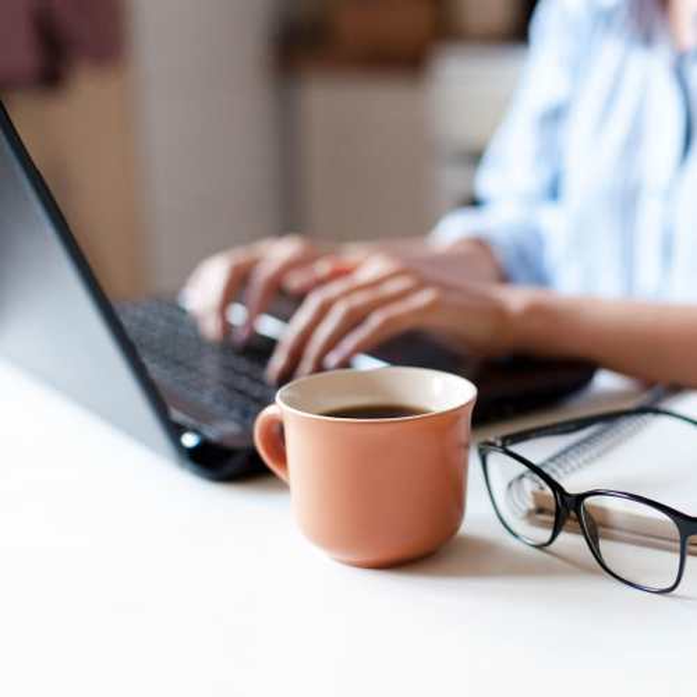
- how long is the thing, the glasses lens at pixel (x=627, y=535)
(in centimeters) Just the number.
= 5.1
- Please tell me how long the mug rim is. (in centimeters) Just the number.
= 8.7
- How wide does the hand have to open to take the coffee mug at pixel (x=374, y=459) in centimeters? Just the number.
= 9.3
